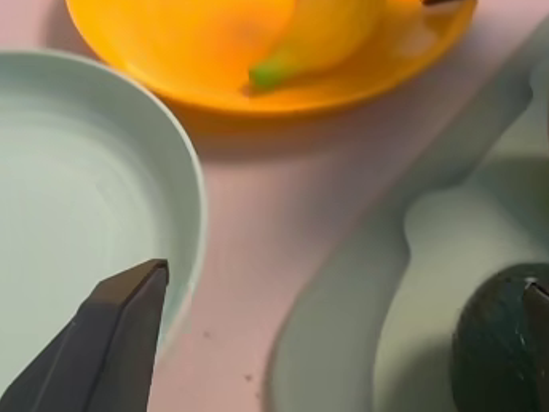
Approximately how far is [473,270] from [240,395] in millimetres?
94

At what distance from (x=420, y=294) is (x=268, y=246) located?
0.06 metres

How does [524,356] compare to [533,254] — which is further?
[533,254]

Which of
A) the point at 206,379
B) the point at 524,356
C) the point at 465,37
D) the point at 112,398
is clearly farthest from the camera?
the point at 465,37

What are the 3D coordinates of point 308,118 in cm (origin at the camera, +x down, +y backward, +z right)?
(-3.8, -28.1, 1.5)

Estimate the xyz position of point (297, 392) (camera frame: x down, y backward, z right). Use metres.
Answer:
(0.061, -0.203, 0.008)

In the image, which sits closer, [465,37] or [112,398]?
[112,398]

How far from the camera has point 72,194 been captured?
26.5 cm

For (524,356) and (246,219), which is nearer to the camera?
(524,356)

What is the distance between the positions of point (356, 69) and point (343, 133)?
0.04 meters

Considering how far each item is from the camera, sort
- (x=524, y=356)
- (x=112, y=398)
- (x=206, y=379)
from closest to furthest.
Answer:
(x=112, y=398) → (x=524, y=356) → (x=206, y=379)

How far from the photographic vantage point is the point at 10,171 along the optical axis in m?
0.28

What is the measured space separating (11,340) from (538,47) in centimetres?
25.7

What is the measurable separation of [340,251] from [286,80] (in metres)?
0.09

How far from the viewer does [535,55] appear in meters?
0.29

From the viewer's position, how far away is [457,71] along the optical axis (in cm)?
28.8

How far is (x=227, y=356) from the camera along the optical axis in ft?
0.70

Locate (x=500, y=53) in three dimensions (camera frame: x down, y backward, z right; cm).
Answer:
(-7.0, -29.2, 10.4)

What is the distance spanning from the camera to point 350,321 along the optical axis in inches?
8.54

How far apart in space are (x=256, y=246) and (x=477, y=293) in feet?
0.31

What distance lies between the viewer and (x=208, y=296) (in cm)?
22.9

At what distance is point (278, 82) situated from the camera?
286 mm

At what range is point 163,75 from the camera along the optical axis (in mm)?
301
